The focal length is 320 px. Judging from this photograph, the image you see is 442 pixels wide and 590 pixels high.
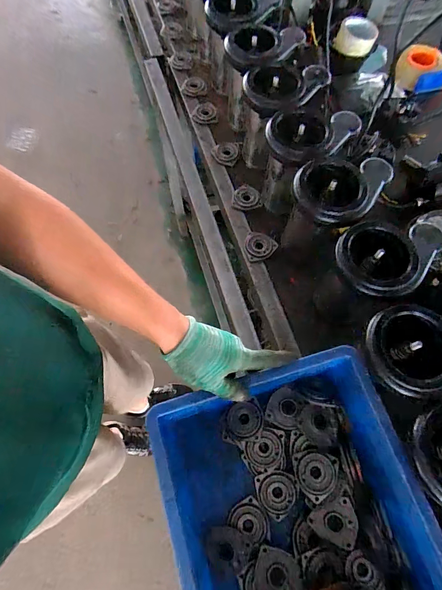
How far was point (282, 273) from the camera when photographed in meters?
0.69

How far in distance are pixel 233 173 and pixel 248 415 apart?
0.55 metres

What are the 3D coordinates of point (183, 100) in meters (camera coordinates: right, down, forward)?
(-0.099, -0.515, 0.854)

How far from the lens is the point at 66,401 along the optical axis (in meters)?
0.34

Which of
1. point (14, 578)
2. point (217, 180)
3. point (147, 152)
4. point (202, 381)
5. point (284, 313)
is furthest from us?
point (147, 152)

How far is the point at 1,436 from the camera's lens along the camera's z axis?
250mm

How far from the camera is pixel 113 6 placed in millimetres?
2123

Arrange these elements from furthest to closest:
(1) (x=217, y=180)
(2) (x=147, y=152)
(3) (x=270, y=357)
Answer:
(2) (x=147, y=152), (1) (x=217, y=180), (3) (x=270, y=357)

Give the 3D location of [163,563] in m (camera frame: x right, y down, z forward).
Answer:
(-0.195, 0.919, 1.105)

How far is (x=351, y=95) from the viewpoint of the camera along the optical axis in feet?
2.71

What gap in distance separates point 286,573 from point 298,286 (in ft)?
1.52

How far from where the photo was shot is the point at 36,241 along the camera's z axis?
0.33 meters

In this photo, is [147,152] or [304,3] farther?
[147,152]

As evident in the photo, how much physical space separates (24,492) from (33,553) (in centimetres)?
121.7

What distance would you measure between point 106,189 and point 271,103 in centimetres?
162.4

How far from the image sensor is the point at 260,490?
48.9 cm

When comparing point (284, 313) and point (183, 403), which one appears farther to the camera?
point (284, 313)

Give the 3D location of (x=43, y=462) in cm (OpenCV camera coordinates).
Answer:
(-17.1, 16.2, 31.2)

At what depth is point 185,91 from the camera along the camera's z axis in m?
0.87

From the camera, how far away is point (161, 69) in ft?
2.95

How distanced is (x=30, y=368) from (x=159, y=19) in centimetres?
116.0

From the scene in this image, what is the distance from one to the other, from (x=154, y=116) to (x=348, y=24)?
1.33 metres

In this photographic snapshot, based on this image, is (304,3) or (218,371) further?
(304,3)
